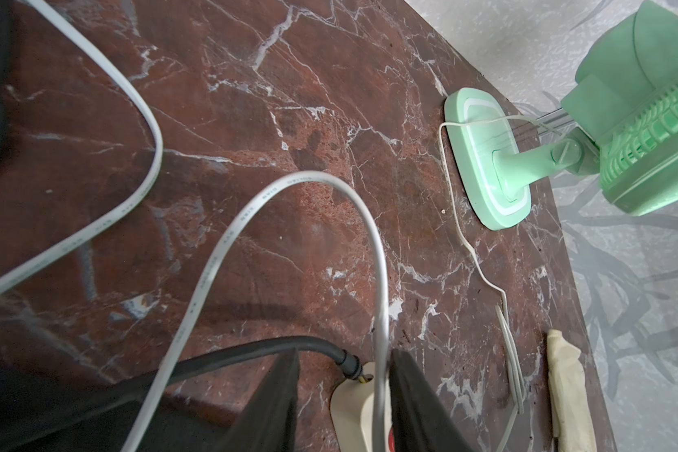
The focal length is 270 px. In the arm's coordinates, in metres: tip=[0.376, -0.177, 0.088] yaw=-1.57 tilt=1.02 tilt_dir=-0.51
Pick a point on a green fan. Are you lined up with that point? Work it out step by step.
Green fan: pixel (651, 103)
Where the gripper would land, going straight down: (256, 349)
Gap right in the image ≈ 0.286 m
Gap up in the image ≈ 0.192 m
Image right, in the arm's axes = (cos(yaw), sin(yaw)) = (cos(-1.57), sin(-1.57)) = (0.001, -1.000)
Image up, in the arm's axes = (-sin(yaw), cos(yaw)) = (1.000, 0.001)
Move = gap right × image right + gap up × image up = 0.286 × (0.001, -1.000) + 0.192 × (1.000, 0.001) = (0.192, -0.286) m
Goal = tip + move = (0.376, -0.177) + (0.192, -0.286) = (0.568, -0.463) m
Length of the move = √(0.192² + (-0.286)²) = 0.344 m
Lined up (within 0.02 m)? 0.344 ≥ 0.02, so no
